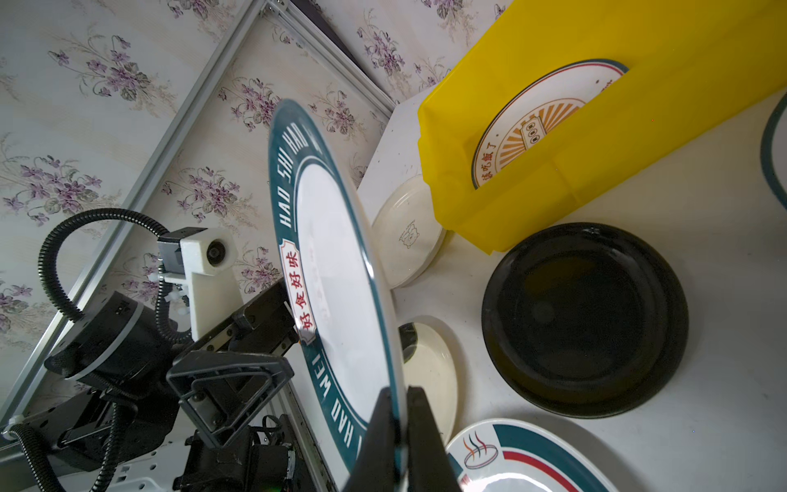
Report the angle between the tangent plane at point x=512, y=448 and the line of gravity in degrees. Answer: 62
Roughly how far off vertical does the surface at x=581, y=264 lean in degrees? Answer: 78
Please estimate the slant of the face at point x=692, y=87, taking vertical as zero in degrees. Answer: 5
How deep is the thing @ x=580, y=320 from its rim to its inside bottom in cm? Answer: 1.5
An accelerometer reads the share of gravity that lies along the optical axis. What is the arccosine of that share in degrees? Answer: 58
